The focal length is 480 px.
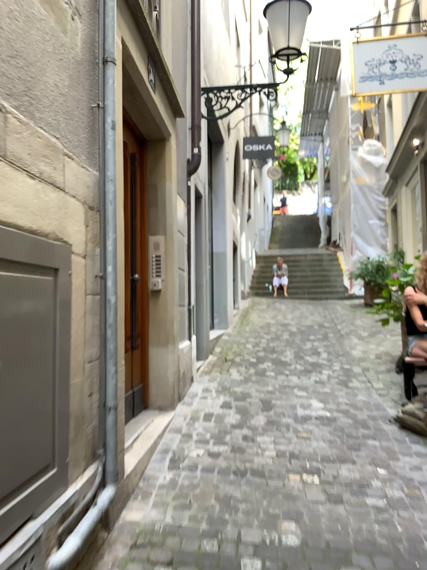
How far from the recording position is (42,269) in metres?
1.54

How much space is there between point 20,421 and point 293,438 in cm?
221

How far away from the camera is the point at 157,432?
3.21m

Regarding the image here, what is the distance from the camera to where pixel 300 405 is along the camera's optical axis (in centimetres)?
390

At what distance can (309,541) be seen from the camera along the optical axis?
2.08 meters

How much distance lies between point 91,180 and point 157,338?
1.86 meters

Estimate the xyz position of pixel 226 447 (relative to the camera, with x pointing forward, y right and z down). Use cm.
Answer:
(304, 8, 103)

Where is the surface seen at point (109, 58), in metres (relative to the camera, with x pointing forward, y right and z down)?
(2.13, -0.47, -0.99)

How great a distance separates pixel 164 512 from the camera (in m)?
2.28

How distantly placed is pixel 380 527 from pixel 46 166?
207 cm

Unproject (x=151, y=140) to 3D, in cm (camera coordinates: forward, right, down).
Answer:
(359, -47, -107)

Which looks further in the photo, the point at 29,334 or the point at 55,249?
the point at 55,249

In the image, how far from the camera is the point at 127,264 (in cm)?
326

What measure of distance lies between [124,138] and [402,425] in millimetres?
2779

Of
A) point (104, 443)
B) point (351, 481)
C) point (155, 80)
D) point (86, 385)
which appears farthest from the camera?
point (155, 80)

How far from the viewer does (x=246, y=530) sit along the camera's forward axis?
2148 mm

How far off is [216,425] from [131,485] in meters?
1.04

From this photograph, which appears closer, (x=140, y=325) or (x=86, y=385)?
(x=86, y=385)

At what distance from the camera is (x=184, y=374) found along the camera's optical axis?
4.35m

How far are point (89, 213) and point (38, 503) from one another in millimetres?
1058

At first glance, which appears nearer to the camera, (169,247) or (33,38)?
(33,38)

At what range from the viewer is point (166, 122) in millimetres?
3531

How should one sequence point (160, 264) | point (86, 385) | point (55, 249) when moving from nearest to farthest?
point (55, 249)
point (86, 385)
point (160, 264)
